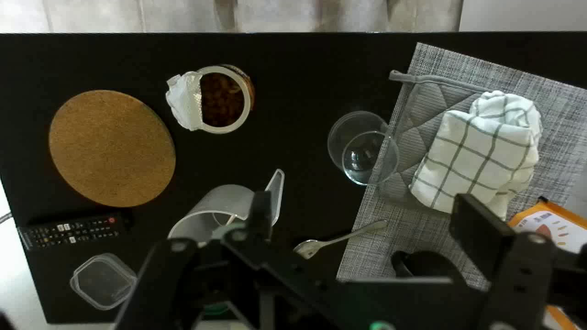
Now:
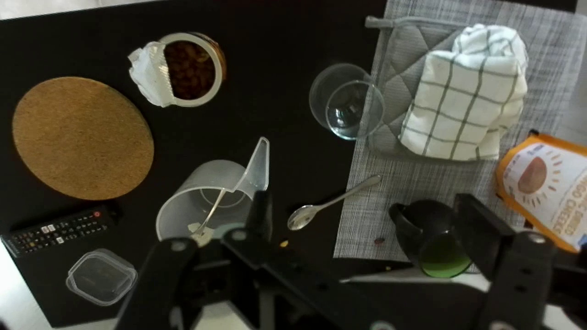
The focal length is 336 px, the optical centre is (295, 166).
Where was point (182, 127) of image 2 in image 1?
[205, 149]
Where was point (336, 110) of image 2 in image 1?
[352, 153]
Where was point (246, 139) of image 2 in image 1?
[263, 171]
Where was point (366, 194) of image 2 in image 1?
[370, 236]
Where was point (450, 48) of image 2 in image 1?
[468, 110]
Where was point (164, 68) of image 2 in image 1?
[198, 95]
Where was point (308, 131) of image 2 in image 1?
[323, 169]
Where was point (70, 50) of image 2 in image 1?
[115, 68]
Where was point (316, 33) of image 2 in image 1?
[342, 80]
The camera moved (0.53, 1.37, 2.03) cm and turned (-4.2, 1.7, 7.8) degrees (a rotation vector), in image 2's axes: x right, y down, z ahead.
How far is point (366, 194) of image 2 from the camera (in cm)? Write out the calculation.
Same point in image 1: (370, 236)
Lens distortion: small
Corrected for the turn = (370, 236) rotated by (4.2, -1.7, -7.8) degrees = (366, 200)
Shift in y = 200 - 194 = 6 px, too small to triangulate
Estimated depth: about 56.2 cm
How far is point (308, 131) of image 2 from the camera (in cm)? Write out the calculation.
Same point in image 1: (323, 169)
Lens distortion: small
Corrected for the turn = (323, 169) rotated by (4.2, -1.7, -7.8) degrees = (312, 141)
Shift in y = 141 - 131 = 10 px
Pixels from centre = 141 - 166 = -25 px
Depth = (focal length * move down - pixels from centre * move ahead) / shift = (336 * 1.37 - (-25) * 2.03) / 10 = (460.32 - (-50.75)) / 10 = 511.07 / 10 = 51.1 cm
